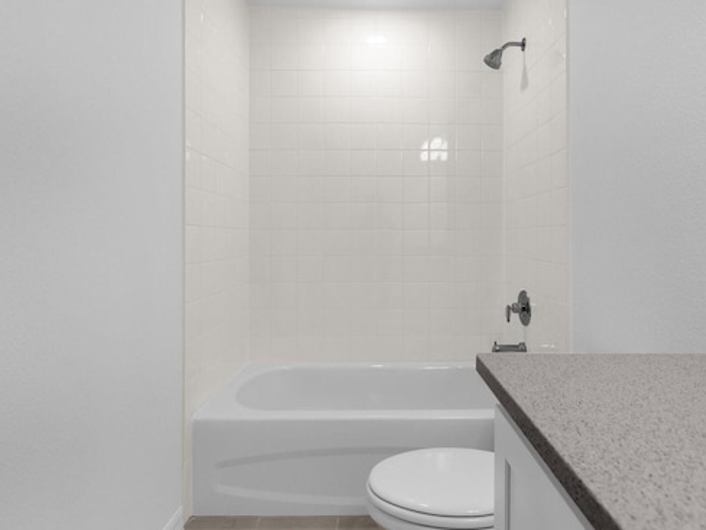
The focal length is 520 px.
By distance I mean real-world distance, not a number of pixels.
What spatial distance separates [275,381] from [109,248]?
1.50 m

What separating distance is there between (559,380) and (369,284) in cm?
218

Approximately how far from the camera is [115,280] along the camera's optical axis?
1494 millimetres

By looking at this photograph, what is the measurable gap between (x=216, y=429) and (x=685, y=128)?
6.11 ft

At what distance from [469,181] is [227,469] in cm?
188

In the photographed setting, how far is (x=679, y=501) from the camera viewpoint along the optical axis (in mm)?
388

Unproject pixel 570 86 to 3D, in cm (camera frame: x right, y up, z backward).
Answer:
(81, 66, -188)

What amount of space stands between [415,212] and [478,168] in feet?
1.40

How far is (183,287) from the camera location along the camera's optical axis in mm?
2012

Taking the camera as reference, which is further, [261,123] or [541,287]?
[261,123]

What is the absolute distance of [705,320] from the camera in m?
1.07

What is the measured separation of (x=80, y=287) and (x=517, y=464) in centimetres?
110

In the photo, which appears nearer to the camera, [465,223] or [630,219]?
[630,219]

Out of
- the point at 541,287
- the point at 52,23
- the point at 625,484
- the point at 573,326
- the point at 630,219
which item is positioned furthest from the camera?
the point at 541,287

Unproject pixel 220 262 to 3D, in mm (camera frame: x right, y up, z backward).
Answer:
(-610, 11, -2471)

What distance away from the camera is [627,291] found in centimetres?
143

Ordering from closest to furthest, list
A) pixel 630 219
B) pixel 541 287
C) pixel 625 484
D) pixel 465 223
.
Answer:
pixel 625 484, pixel 630 219, pixel 541 287, pixel 465 223

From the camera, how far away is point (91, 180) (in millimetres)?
1368

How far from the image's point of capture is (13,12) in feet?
3.50

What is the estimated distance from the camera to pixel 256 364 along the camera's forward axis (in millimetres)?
2901

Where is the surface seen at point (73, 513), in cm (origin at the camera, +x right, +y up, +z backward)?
(-66, -59, -130)

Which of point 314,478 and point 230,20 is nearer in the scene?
point 314,478

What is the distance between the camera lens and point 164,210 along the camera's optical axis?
183 centimetres
